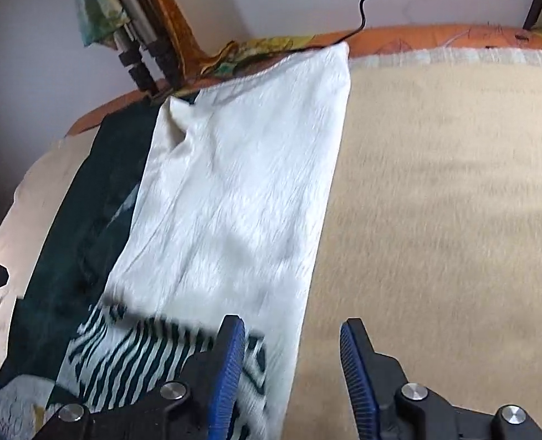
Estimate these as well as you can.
the depth at the spot at (353, 362), in inches? Answer in a sentence.
=> From the viewpoint of this photo, the spot at (353, 362) is 3.5 inches away.
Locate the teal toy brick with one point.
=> I can't tell, because I don't see any teal toy brick.
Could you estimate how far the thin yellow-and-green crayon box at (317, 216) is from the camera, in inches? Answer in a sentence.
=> I can't see the thin yellow-and-green crayon box here.
Can you see the beige woven blanket?
=> Yes
Find the white textured garment. Give the pixel, then the depth in inches.
=> (240, 202), 8.6 inches
